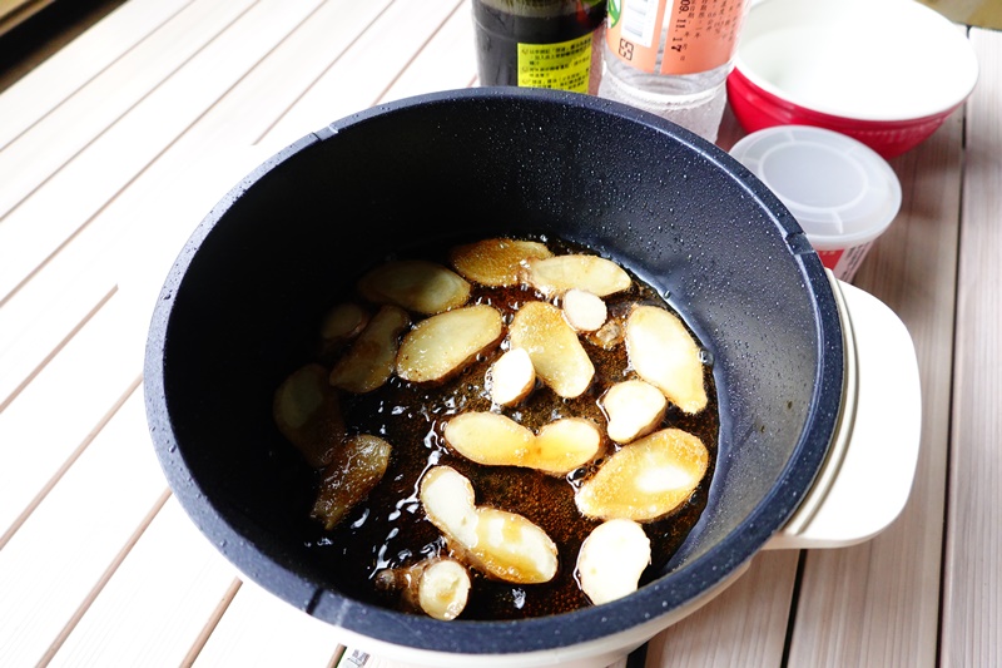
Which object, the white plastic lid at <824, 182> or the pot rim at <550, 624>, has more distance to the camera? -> The white plastic lid.
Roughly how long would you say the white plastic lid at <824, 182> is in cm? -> 8 centimeters.
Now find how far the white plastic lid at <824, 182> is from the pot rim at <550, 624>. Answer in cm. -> 26 centimeters.
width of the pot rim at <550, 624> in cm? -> 19 centimeters.
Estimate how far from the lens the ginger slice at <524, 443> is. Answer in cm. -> 35 centimeters.
